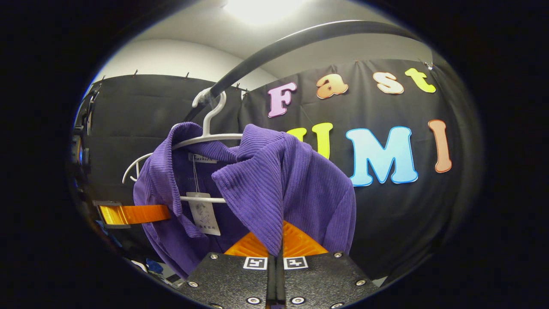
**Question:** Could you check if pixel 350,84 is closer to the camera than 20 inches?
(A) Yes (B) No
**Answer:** B

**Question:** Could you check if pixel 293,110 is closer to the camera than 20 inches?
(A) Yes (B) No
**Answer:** B

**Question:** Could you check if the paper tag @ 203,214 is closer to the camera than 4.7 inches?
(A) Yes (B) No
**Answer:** B

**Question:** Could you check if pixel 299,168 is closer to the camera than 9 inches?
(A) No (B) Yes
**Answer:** B

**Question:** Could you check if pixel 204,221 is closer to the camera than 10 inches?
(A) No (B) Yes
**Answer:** B

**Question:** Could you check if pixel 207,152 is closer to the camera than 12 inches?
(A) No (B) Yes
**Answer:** B

